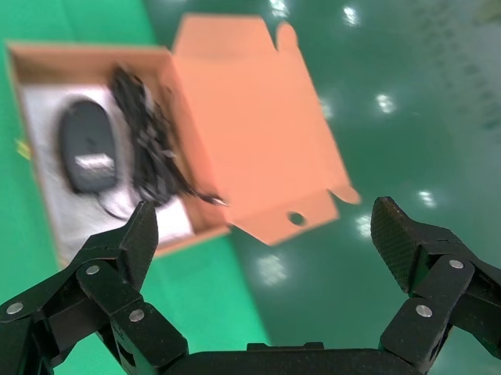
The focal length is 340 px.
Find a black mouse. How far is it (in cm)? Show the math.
Position in the image: (87, 146)
Edges: (79, 100), (95, 194)
Apparent size = sqrt((95 - 79)**2 + (194 - 100)**2) = 95 px
Physical size ~ 10.9 cm
Distance = focal length * physical size / apparent size = 340 * 10.9 / 95 = 39.0 cm
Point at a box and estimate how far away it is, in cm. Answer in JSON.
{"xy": [257, 152], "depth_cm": 42.3}
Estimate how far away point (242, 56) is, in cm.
45.0
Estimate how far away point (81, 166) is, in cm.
36.3
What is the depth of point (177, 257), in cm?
40.7
